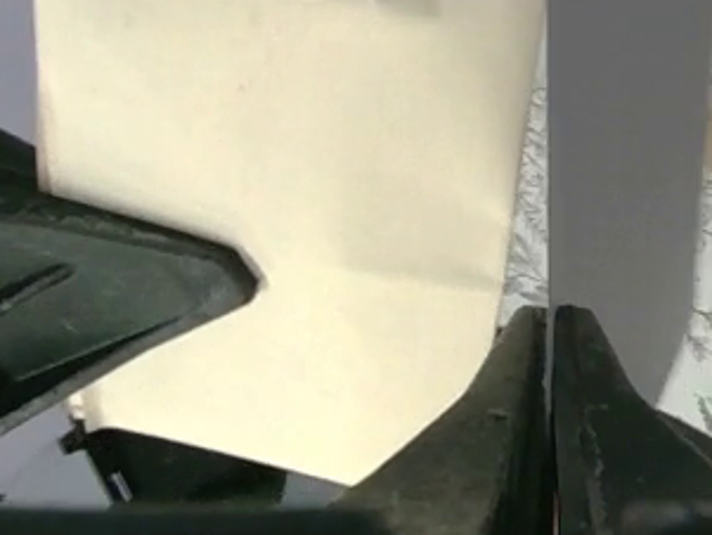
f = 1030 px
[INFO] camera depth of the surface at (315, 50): 190 mm
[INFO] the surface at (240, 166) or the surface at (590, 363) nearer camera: the surface at (590, 363)
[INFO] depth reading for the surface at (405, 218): 204 mm
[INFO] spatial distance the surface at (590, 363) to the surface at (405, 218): 93 mm
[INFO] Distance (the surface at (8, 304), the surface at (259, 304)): 50 mm
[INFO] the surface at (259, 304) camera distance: 223 mm
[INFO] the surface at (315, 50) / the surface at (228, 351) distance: 74 mm
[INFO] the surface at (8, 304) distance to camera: 228 mm
